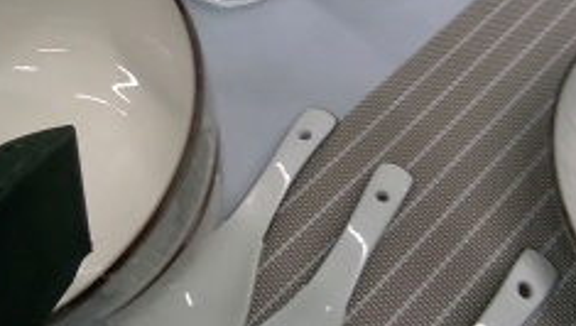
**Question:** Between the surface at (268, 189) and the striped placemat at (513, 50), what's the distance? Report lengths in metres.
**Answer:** 0.143m

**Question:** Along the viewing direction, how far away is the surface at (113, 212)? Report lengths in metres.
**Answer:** 0.196m

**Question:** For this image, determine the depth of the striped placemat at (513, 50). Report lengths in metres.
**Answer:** 0.261m

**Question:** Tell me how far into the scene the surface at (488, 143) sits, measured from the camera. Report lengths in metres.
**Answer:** 0.243m

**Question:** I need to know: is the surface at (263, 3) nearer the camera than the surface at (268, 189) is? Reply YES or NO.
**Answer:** NO

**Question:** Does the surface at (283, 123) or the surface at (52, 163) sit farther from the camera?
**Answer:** The surface at (283, 123)

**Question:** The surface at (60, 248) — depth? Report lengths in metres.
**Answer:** 0.080m

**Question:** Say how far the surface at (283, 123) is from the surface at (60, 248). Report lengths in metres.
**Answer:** 0.178m

